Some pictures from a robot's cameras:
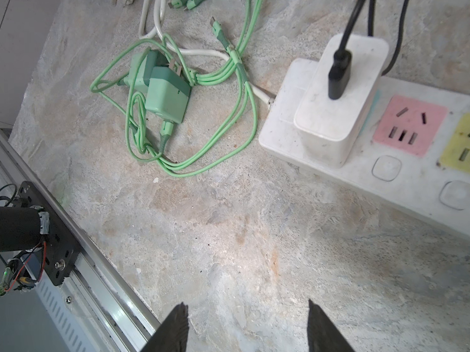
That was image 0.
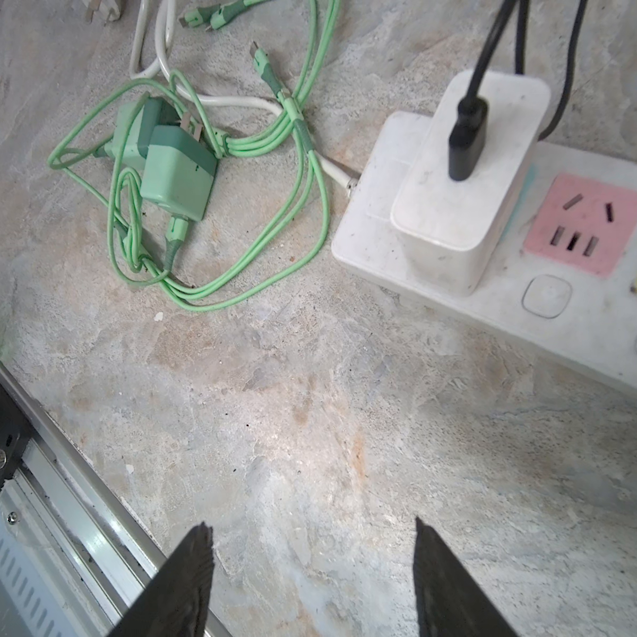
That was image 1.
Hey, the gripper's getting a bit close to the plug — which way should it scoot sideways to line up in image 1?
Right.
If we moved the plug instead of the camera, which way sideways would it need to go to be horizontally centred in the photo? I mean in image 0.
Left.
